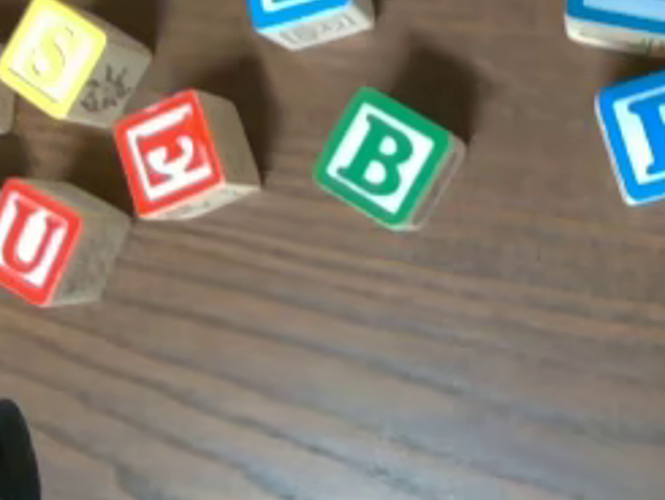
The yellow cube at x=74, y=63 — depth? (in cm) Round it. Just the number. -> 27
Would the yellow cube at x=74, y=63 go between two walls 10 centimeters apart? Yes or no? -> Yes.
